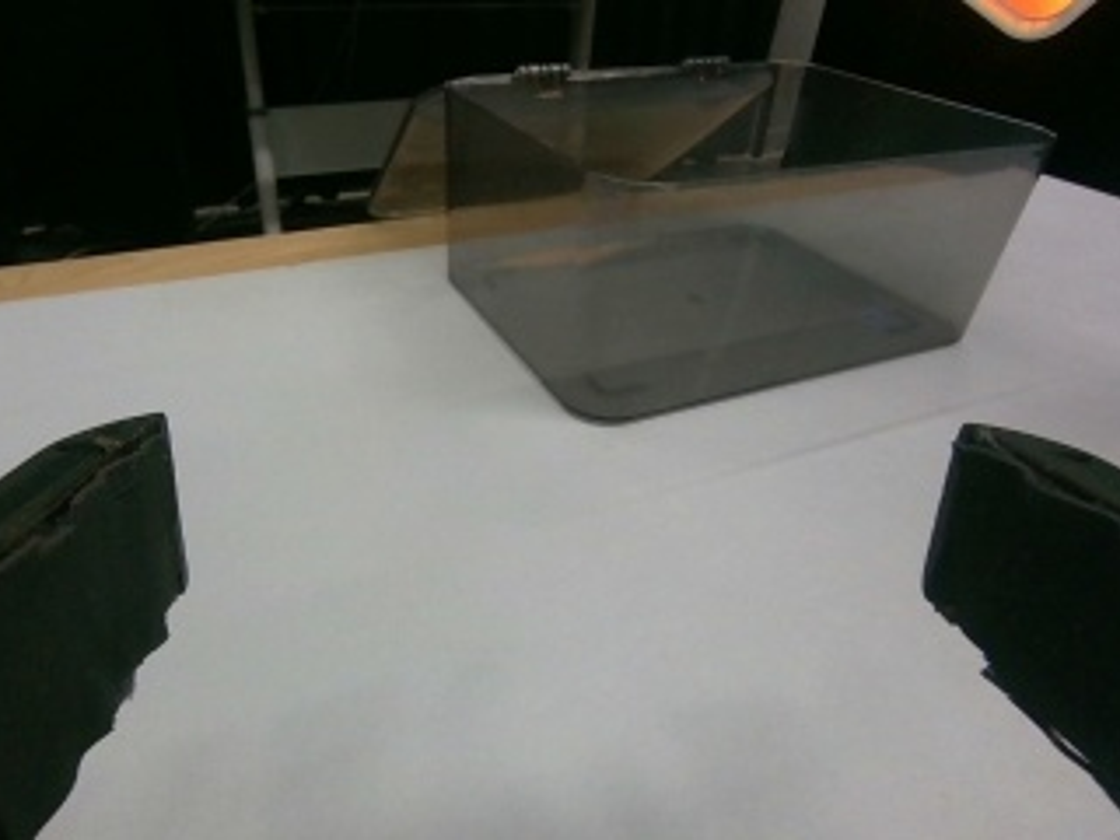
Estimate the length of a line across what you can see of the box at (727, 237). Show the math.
Physical span ≈ 25.7 cm
Edge pixels: (448, 246), (1008, 229)
Apparent span = √((1008 − 448)² + (246 − 229)²) = 560 px
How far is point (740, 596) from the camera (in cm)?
23.6
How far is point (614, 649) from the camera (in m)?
0.22
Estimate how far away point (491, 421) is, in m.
0.31
